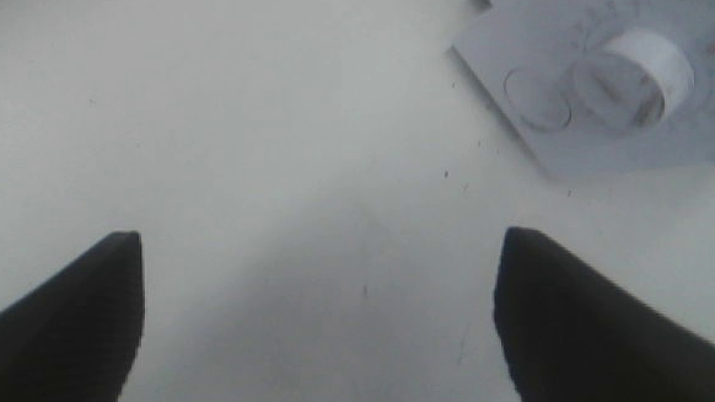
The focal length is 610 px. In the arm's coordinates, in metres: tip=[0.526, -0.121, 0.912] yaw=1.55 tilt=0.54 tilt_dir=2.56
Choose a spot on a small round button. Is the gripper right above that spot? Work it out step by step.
Small round button: at (541, 107)
Going straight down, the gripper lands at: (197, 213)
Error right in the picture ~ 0.154 m
Error up in the picture ~ 0.050 m
Picture right, in the arm's axes = (cos(yaw), sin(yaw)) = (cos(1.55), sin(1.55)) = (0.021, 1.000)
Picture up, in the arm's axes = (-sin(yaw), cos(yaw)) = (-1.000, 0.021)
Move = error right * picture right + error up * picture up = 0.154 * (0.021, 1.000) + 0.050 * (-1.000, 0.021) = (-0.047, 0.155) m
New position = tip + move = (0.526, -0.121) + (-0.047, 0.155) = (0.479, 0.034) m
Length of the move = sqrt((-0.047)**2 + 0.155**2) = 0.162 m
Lined up (within 0.02 m)? 0.162 >= 0.02, so no
